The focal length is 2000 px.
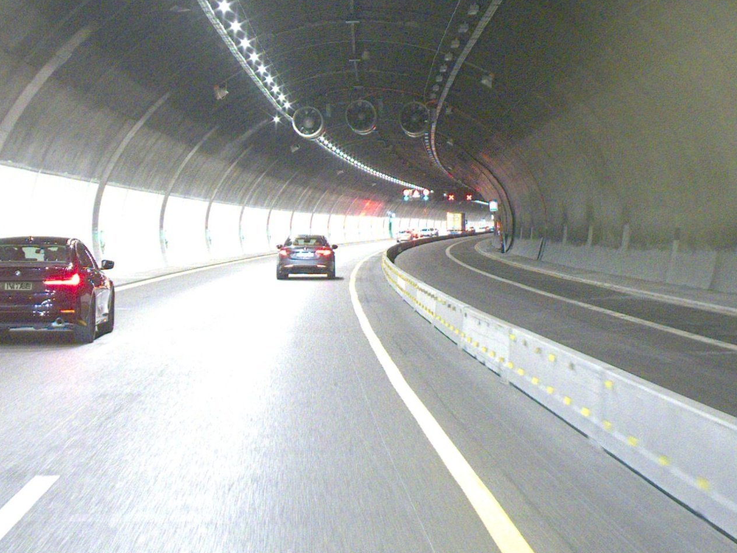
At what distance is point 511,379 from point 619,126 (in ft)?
137

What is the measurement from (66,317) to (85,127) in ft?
87.6

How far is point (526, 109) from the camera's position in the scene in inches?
3158

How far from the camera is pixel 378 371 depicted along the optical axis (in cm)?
2183

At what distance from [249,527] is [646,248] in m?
52.3

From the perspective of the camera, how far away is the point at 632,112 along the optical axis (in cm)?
5693

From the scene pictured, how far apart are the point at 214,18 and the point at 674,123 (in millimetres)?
12339

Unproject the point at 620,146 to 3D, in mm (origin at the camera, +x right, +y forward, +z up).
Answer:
(8037, 64083, 4138)

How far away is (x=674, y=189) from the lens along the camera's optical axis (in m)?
56.8

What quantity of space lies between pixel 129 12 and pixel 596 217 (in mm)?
37557

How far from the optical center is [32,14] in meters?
36.2

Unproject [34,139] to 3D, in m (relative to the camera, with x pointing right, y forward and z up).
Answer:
(-7.61, 45.25, 3.11)

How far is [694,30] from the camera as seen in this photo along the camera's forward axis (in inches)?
1649

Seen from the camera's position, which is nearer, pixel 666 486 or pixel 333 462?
pixel 666 486

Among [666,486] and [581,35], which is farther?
[581,35]

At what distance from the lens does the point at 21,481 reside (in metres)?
12.3

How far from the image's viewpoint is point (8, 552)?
9513 millimetres

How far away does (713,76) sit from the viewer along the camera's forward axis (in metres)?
43.9

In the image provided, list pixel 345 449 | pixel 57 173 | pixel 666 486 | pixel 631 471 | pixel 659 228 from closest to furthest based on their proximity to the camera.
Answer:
pixel 666 486, pixel 631 471, pixel 345 449, pixel 57 173, pixel 659 228

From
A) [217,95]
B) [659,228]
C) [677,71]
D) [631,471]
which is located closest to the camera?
[631,471]

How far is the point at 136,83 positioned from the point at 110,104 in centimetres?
133

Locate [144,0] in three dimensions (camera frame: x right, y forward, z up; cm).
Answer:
(-491, 4355, 600)

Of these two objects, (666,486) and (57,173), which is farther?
(57,173)
